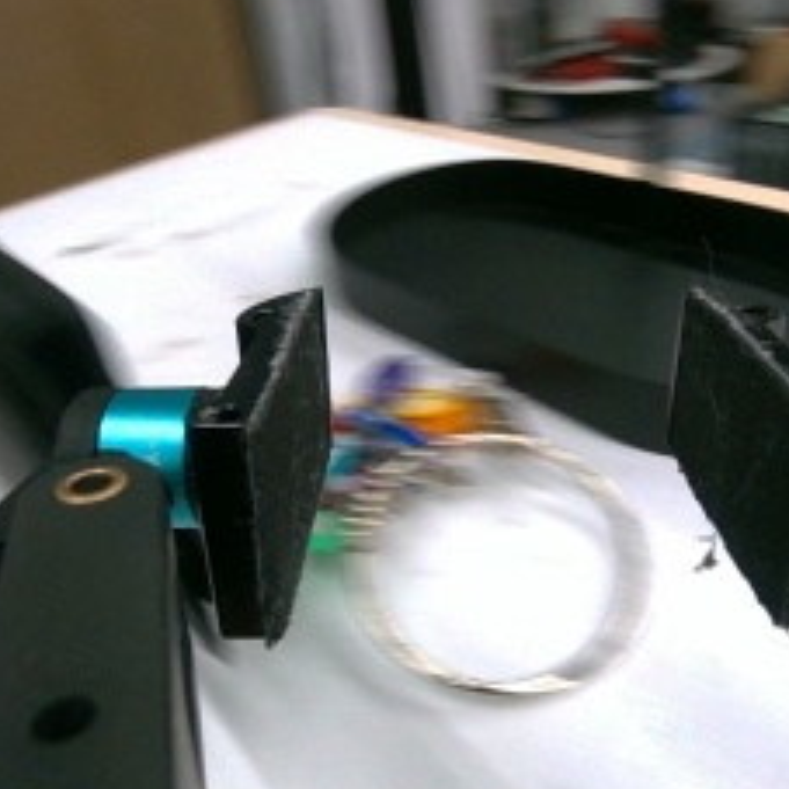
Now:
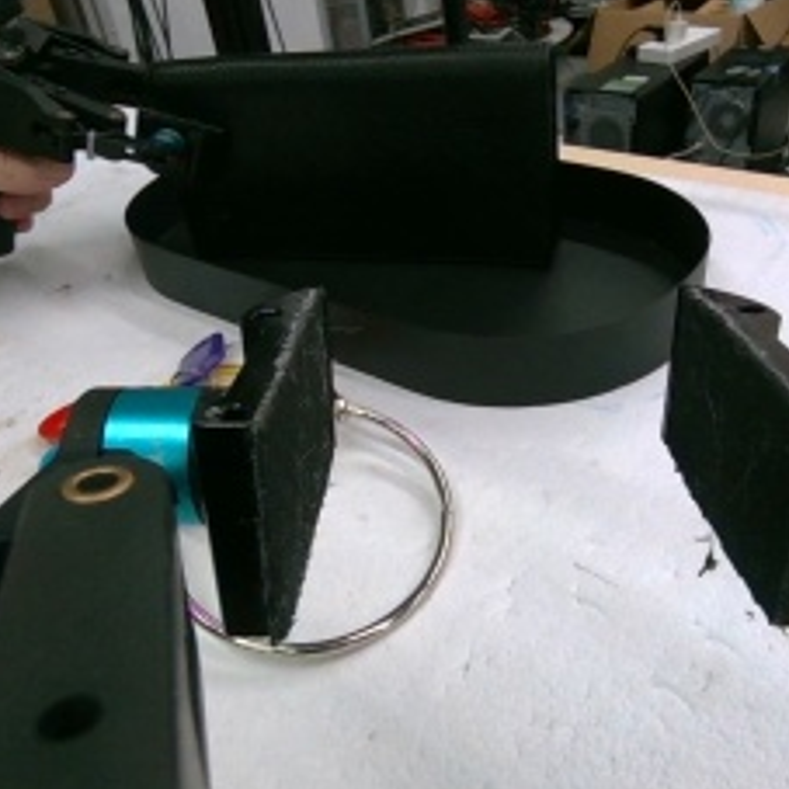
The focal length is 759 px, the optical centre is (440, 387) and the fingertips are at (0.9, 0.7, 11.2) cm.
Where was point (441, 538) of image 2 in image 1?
[614, 588]
